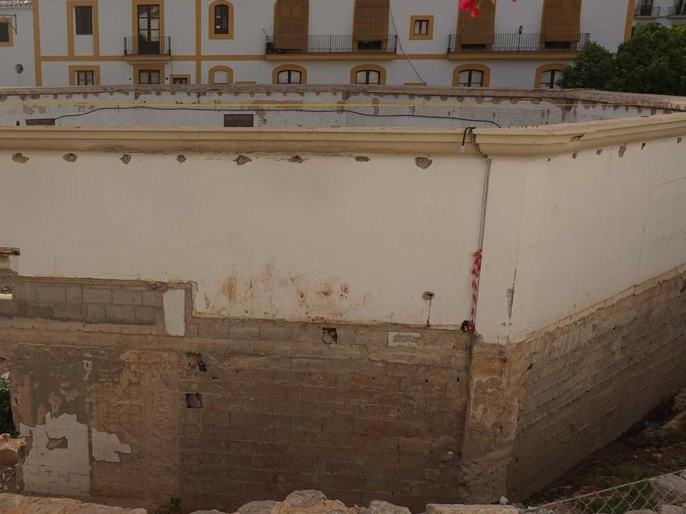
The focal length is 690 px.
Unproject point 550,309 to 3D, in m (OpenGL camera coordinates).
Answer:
(2.29, -0.59, -8.96)

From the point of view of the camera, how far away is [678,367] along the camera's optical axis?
1284cm

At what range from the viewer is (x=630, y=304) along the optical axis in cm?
1079

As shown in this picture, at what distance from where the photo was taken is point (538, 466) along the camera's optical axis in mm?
9686

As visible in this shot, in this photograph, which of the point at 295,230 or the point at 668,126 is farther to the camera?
the point at 668,126

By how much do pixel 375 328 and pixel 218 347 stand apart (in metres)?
1.85

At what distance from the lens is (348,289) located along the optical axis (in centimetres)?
819

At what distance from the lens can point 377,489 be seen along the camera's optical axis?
8895 mm

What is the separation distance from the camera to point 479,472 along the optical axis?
8857 millimetres

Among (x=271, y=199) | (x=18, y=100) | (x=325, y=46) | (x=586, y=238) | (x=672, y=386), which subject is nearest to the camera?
(x=271, y=199)

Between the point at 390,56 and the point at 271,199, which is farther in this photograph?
the point at 390,56

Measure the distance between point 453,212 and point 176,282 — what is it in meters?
3.21

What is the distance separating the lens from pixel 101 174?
754 cm

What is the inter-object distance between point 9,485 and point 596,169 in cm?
857

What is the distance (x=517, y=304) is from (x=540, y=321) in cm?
61

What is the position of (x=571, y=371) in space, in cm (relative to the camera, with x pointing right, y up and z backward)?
(272, -142, -975)

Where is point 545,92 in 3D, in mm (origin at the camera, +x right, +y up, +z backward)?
(4683, 4072, -18311)

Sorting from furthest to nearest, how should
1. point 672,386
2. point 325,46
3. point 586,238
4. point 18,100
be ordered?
point 325,46, point 18,100, point 672,386, point 586,238

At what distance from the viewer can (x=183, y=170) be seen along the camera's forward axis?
7.63 meters

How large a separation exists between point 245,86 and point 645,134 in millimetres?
11681

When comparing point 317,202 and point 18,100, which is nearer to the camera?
point 317,202

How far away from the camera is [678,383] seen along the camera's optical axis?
13.0 metres

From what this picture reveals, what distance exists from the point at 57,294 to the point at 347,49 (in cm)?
2205
